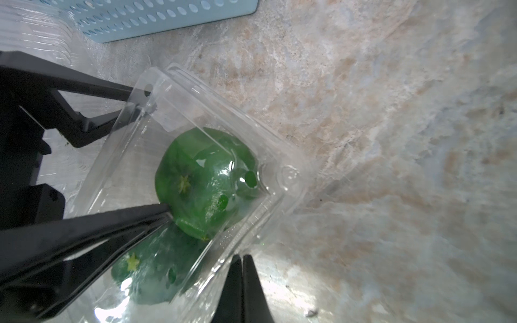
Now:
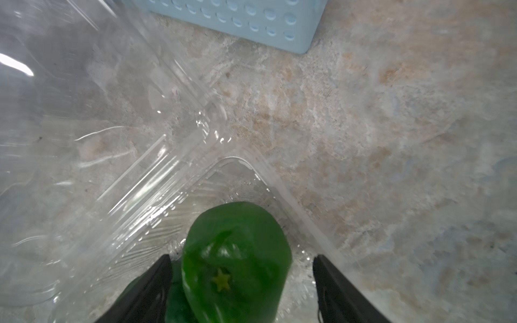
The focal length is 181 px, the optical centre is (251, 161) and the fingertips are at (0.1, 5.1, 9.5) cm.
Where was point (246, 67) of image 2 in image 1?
[213, 44]
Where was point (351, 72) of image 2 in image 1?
[301, 7]
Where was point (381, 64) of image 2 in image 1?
out of view
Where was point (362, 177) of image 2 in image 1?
[331, 94]
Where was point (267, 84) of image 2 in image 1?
[231, 50]
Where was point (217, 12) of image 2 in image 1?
[167, 9]
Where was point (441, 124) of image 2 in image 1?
[401, 12]
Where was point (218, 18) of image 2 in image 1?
[171, 14]
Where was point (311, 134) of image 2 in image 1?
[275, 75]
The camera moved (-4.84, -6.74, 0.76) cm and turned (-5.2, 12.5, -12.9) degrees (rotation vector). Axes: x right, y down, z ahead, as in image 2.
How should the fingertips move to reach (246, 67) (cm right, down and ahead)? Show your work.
Same point in image 1: (213, 44)
Lens distortion: small
With the camera's turn undone = (213, 44) rotated by (5.2, -12.5, 12.9) degrees = (199, 0)
Parallax in y = 0 - 67 = -67 px
Pixels from centre = 0 - 161 = -161 px
Depth = (focal length * move down - pixels from centre * move ahead) / parallax = (181 * (-6.74) - (-161) * 0.76) / (-67) = (-1219.94 - (-122.36)) / (-67) = -1097.58 / (-67) = 16.4 cm
Right of the camera: about -0.5 cm
Down from the camera: about -7.9 cm
From the fingertips = (right, down, depth) - fingertips = (-0.5, -7.9, 16.4) - (0.1, 5.1, 9.5) = (-0.6, -13.0, 6.9) cm
Is that point where the fingertips would close? no
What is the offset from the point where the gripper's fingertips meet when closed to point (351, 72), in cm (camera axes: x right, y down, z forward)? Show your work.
Same point in image 1: (301, 7)
Lens distortion: small
With the camera's turn undone = (301, 7) rotated by (5.2, -12.5, 12.9) degrees = (298, -2)
Parallax in y = -2 - 72 = -74 px
Pixels from centre = -2 - 161 = -163 px
Depth = (focal length * move down - pixels from centre * move ahead) / parallax = (181 * (-6.74) - (-163) * 0.76) / (-74) = (-1219.94 - (-123.88)) / (-74) = -1096.06 / (-74) = 14.8 cm
Right of the camera: about 8.2 cm
Down from the camera: about -6.8 cm
From the fingertips = (right, down, depth) - fingertips = (8.2, -6.8, 14.8) - (0.1, 5.1, 9.5) = (8.1, -11.9, 5.3) cm
Is that point where the fingertips would close? no
